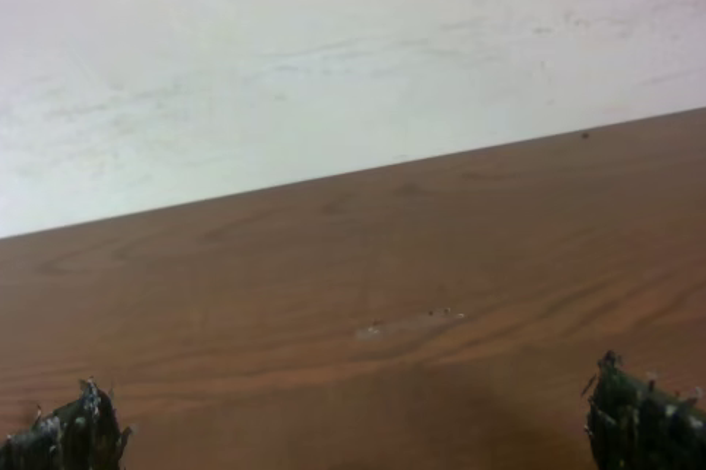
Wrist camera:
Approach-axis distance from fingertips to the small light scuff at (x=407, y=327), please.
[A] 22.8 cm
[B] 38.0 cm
A
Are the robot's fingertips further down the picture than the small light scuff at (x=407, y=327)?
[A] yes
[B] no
A
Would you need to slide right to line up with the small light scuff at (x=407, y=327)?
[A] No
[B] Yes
B
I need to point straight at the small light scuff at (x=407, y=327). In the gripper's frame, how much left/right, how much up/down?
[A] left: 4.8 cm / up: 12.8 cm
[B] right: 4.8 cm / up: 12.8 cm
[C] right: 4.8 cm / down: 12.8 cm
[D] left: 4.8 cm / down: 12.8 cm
C
